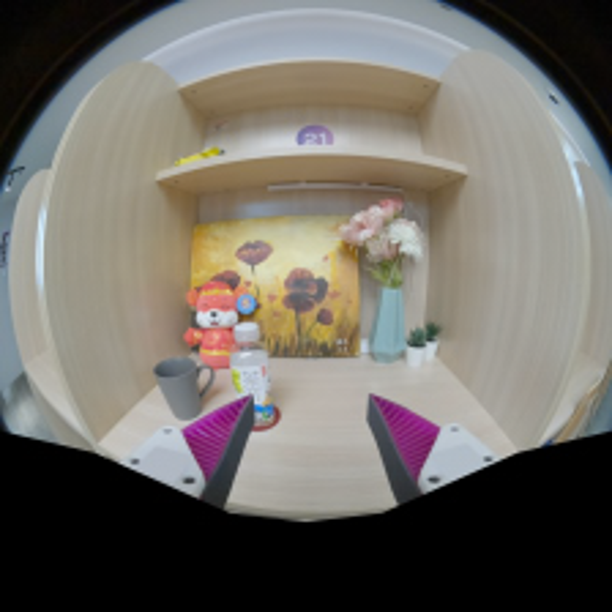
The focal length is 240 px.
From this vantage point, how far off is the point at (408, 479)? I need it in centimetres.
6.5 centimetres
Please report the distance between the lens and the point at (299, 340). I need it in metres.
0.654 metres
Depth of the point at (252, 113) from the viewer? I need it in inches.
23.7 inches
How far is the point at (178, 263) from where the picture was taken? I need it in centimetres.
60.8 centimetres
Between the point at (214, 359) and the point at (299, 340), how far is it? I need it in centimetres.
23.5 centimetres
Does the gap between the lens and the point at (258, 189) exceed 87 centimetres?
no
